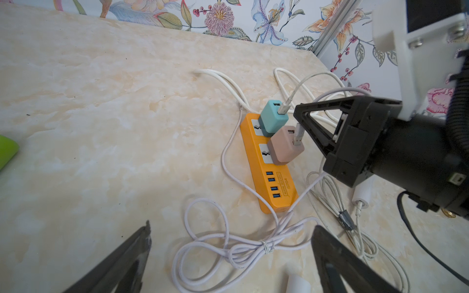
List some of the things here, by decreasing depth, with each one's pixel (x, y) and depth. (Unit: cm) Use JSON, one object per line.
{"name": "teal charger", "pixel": [270, 121], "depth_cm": 25.9}
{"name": "orange power strip", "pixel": [274, 183], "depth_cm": 23.2}
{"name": "white cable", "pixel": [241, 253], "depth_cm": 20.3}

